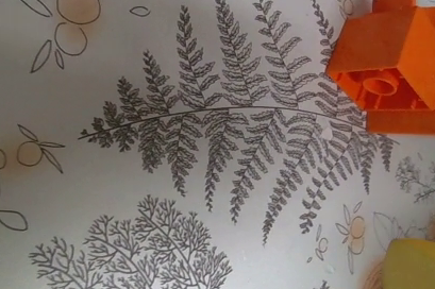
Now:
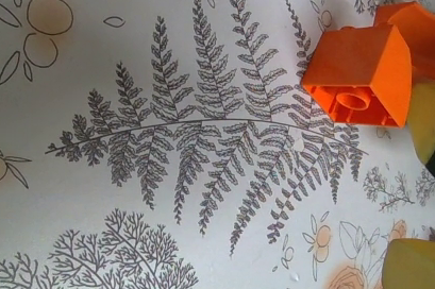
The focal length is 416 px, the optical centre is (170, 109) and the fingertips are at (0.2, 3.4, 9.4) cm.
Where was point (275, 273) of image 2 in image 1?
[310, 264]
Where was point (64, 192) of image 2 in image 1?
[97, 178]
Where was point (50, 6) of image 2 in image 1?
out of view
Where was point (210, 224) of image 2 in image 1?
[241, 212]
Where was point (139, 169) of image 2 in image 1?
[169, 156]
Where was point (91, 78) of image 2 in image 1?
[120, 66]
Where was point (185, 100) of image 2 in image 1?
[212, 88]
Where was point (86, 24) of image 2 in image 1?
[113, 14]
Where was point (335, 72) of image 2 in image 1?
[360, 58]
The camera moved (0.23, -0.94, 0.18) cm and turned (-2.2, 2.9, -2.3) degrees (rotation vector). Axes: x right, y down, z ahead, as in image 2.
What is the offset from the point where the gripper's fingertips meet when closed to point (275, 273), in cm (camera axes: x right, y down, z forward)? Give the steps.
Same point in image 1: (310, 264)
Lens distortion: small
Without the rotation = (310, 264) rotated by (2.2, -2.9, 2.3) degrees = (279, 249)
Parallax in y = 249 - 273 = -24 px
Pixels from centre = 249 - 109 = 140 px
Depth = (focal length * move down - pixels from centre * move ahead) / parallax = (416 * (-0.94) - 140 * 0.18) / (-24) = (-391.04 - 25.2) / (-24) = -416.24 / (-24) = 17.3 cm
Right of the camera = (x - centre x) * depth / focal length = (275 - 170) * 17.3 / 416 = 4.4 cm
Down from the camera = (y - centre y) * depth / focal length = (273 - 109) * 17.3 / 416 = 6.8 cm
From the fingertips = (right, down, depth) - fingertips = (4.4, 6.8, 17.3) - (0.2, 3.4, 9.4) = (4.2, 3.4, 7.9) cm
Between the fingers? no
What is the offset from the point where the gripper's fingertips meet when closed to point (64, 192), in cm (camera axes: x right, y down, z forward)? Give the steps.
Same point in image 1: (97, 178)
Lens distortion: small
Without the rotation = (97, 178) rotated by (2.2, -2.9, 2.3) degrees = (73, 159)
Parallax in y = 159 - 192 = -33 px
Pixels from centre = 159 - 109 = 50 px
Depth = (focal length * move down - pixels from centre * move ahead) / parallax = (416 * (-0.94) - 50 * 0.18) / (-33) = (-391.04 - 9) / (-33) = -400.04 / (-33) = 12.1 cm
Right of the camera = (x - centre x) * depth / focal length = (64 - 170) * 12.1 / 416 = -3.1 cm
Down from the camera = (y - centre y) * depth / focal length = (192 - 109) * 12.1 / 416 = 2.4 cm
From the fingertips = (right, down, depth) - fingertips = (-3.1, 2.4, 12.1) - (0.2, 3.4, 9.4) = (-3.3, -1.0, 2.7) cm
Between the fingers? no
